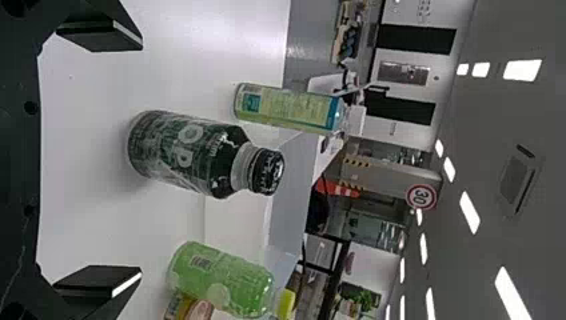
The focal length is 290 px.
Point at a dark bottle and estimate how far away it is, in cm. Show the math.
Pixel: (194, 152)
Endpoints: (129, 132), (280, 178)
Size in pixels = sqrt((280 - 129)^2 + (178 - 132)^2) = 158 px
True size ≈ 13.4 cm
Distance from the camera = focal length * true size / size in pixels = 290 * 13.4 / 158 = 24.6 cm
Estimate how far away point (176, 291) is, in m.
0.371
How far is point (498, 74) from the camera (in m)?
4.960
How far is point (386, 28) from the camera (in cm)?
818.1
